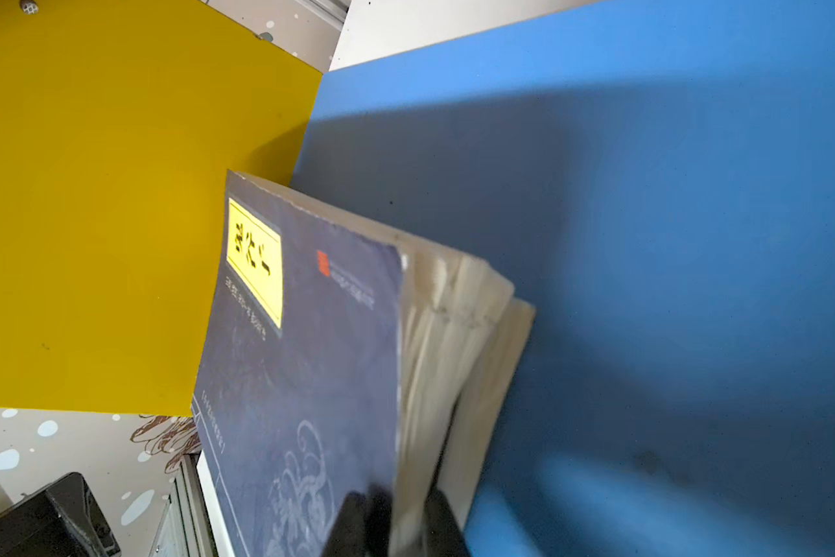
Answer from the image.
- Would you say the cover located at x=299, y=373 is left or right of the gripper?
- Left
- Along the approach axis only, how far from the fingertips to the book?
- Roughly 0.015 m
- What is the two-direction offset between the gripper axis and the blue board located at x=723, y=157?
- 0.063 m to the right, then 0.067 m up
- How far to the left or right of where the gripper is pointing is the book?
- 0.004 m to the left
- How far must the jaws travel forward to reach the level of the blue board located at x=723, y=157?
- Roughly 0.020 m
